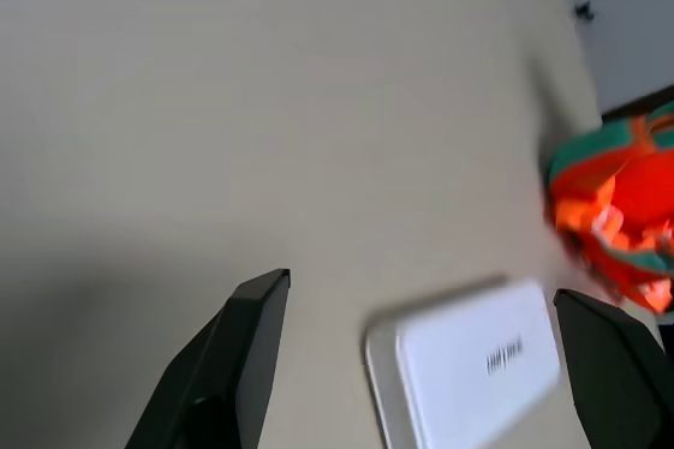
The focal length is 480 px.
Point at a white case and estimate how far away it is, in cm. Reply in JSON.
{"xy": [460, 367], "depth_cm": 28.2}
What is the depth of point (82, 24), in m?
0.184
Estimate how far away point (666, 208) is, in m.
0.494
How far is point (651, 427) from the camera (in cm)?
8.1
